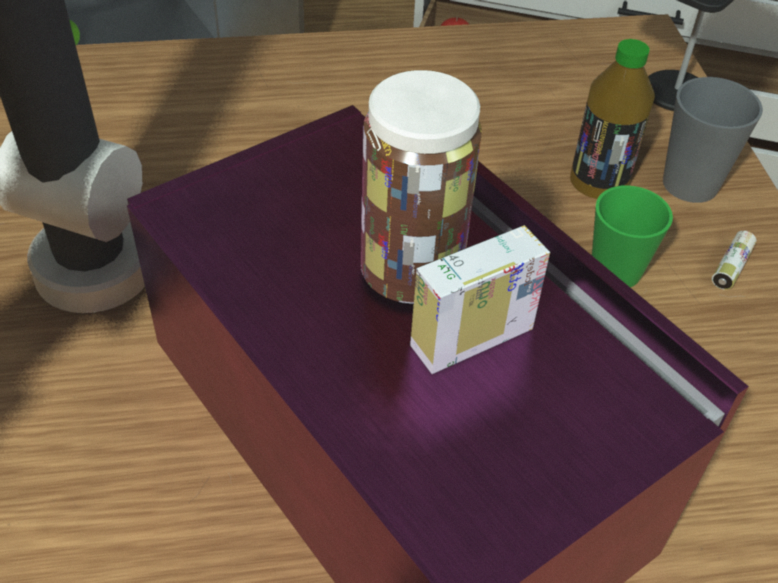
Operator: Does the battery located at (734,259) appear closer to the camera than the jar located at (416,177) in this picture?
A) No
B) Yes
Robot: A
Operator: How far from the camera would you say point (517,357) is?
A) 0.654m
B) 0.450m
Robot: A
Operator: How far is the cup located at (705,143) from me, looking through this camera?
A) 0.949m
B) 0.581m
Robot: A
Operator: Depth of point (658,564) from the viewer?
A) 0.737m
B) 1.057m
Robot: A
Operator: The bottle located at (614,122) nearer to the lens than point (697,45)?
A) Yes
B) No
Robot: A
Operator: camera to point (105,293) distance pls
A) 0.869m
B) 3.475m
C) 0.434m
D) 1.737m
Robot: A
Operator: What is the depth value of point (618,560)?
A) 0.667m
B) 1.206m
C) 2.182m
D) 0.369m
Robot: A
